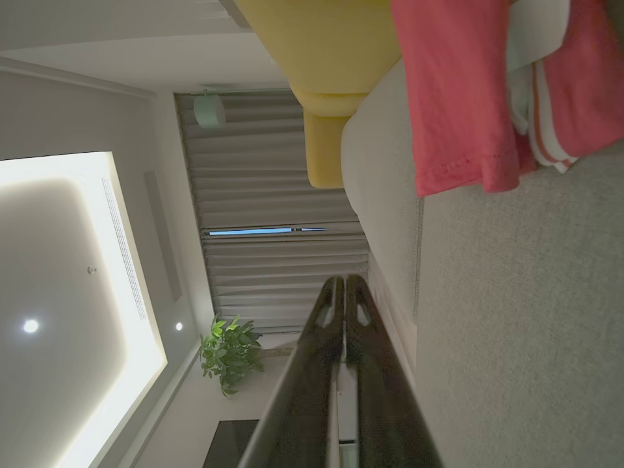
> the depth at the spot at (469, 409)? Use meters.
approximately 0.233m
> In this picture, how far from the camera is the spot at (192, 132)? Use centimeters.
approximately 370.6cm
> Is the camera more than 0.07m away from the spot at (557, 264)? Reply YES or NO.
YES
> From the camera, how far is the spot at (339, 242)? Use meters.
approximately 3.954m
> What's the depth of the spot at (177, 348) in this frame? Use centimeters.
approximately 385.8cm
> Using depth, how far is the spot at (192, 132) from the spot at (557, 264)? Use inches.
approximately 157.1in
